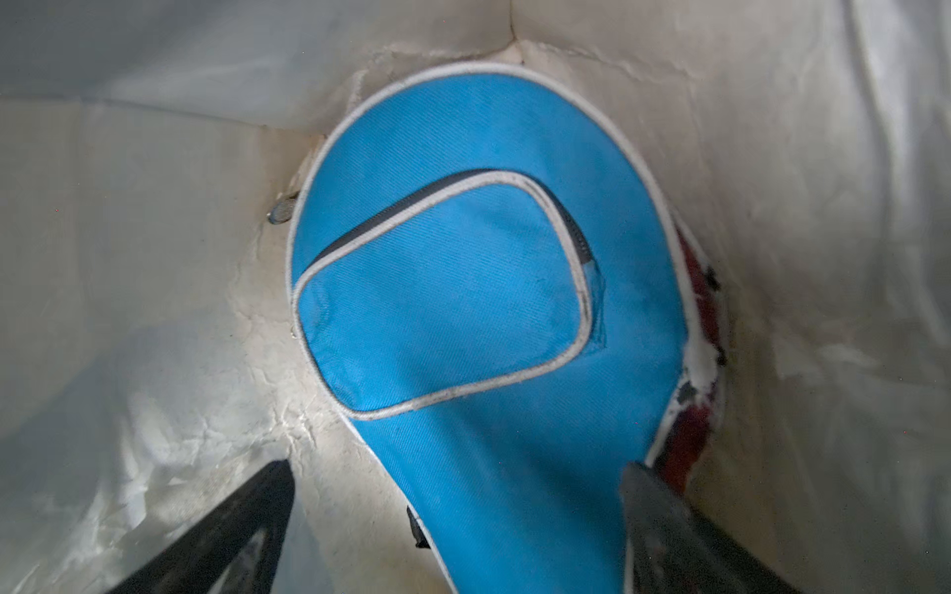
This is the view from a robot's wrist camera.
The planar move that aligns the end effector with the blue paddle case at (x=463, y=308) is 0.1 cm left and 2.1 cm up.
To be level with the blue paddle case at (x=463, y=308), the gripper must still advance 5.8 cm.
